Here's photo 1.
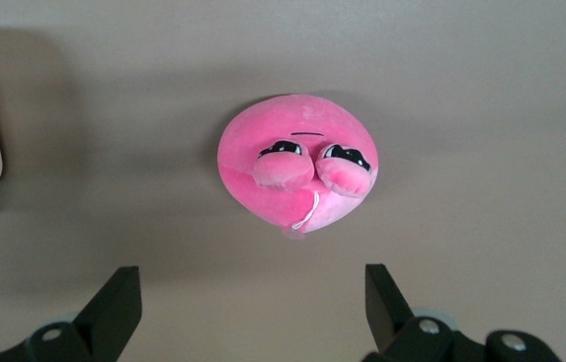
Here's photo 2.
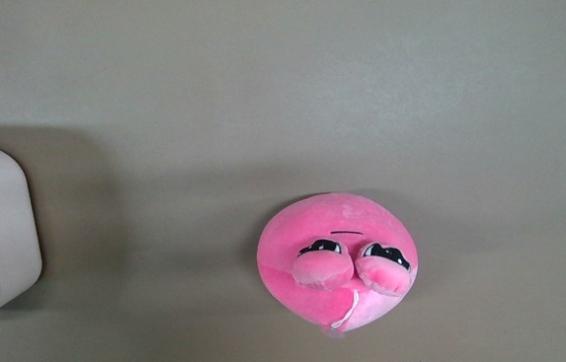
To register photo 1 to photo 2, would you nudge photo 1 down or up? down
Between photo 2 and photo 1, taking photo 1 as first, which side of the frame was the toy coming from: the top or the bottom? the top
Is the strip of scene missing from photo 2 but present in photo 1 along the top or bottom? bottom
